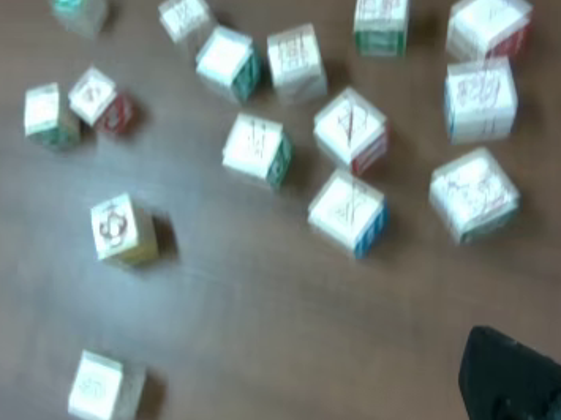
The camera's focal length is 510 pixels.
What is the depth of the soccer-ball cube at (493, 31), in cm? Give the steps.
Actual size ≈ 4.2 cm
Endpoints: (457, 3), (517, 50)
Apparent size = √((517 − 457)² + (50 − 3)²) = 76 px
Distance from the camera = focal length × actual size / apparent size = 510 × 4.2 / 76 = 28.2 cm
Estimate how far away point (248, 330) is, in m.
0.30
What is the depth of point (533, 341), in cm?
24.8
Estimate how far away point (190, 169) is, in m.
0.35
